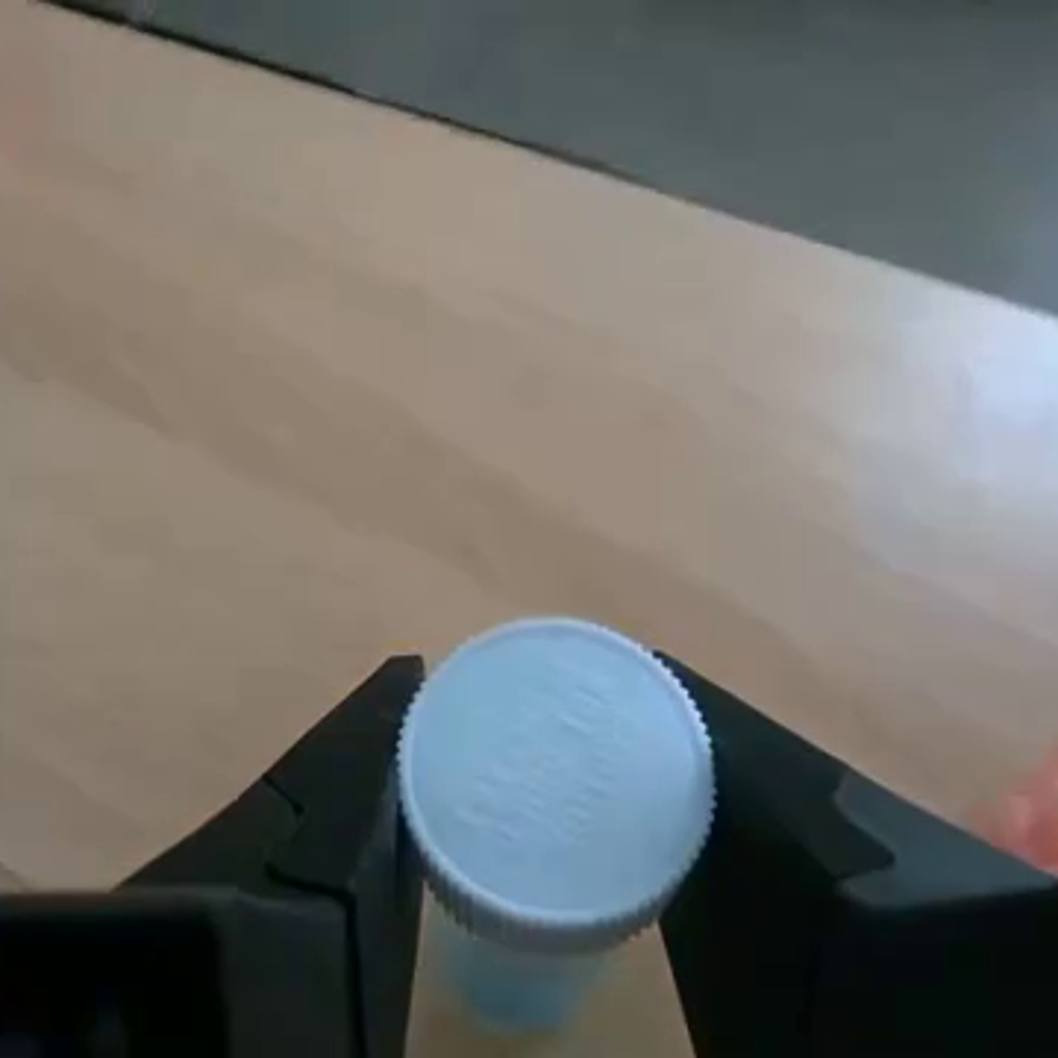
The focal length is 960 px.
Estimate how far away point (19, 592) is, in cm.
16.4
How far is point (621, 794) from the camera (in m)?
0.078
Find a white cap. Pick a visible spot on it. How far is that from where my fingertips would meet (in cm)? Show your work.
Where the fingertips would meet: pixel (537, 690), depth ≈ 10.9 cm
White cap: pixel (551, 706), depth ≈ 8.3 cm
Ahead = object depth − fingertip depth = 8.3 − 10.9 = -2.6 cm
Right of the fingertips ≈ -0.1 cm
Down from the fingertips ≈ -0.3 cm
Distance = √(ahead² + right² + down²) = √((-2.6)² + (-0.1)² + (-0.3)²) = 2.6 cm
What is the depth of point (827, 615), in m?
0.159
